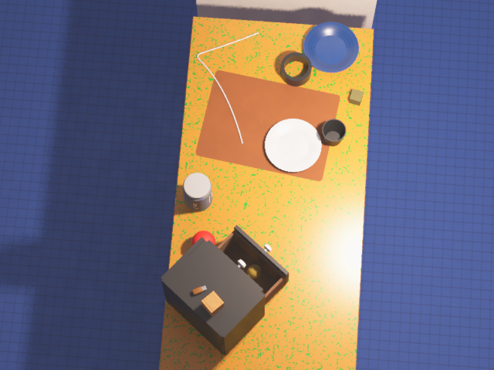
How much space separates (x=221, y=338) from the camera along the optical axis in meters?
4.00

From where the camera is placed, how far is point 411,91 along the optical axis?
5203 millimetres

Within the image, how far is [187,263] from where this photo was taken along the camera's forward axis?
4.06m

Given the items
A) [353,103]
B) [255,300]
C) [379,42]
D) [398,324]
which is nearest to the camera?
[255,300]

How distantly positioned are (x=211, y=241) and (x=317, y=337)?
430 mm

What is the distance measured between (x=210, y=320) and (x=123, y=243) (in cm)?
108.9

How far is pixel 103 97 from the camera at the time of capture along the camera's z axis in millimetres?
5199

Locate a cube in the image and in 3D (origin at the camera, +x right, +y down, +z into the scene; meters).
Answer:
(212, 303), at (-0.096, 0.332, 3.975)

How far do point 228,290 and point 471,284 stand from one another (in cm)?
126.6

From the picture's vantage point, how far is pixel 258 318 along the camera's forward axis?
4.23 meters

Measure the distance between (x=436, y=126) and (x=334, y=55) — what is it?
772mm

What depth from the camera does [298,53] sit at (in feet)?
14.74

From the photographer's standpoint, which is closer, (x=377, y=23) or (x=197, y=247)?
(x=197, y=247)

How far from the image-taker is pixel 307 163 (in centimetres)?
441.3

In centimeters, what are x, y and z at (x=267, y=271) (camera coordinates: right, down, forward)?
(6.2, 26.4, 430.5)

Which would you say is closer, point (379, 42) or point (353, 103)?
point (353, 103)

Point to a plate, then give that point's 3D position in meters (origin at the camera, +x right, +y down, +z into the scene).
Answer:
(292, 145), at (0.144, -0.125, 4.443)

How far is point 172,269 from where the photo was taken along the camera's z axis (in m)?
4.05

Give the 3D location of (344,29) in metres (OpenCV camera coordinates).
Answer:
(0.313, -0.499, 4.549)
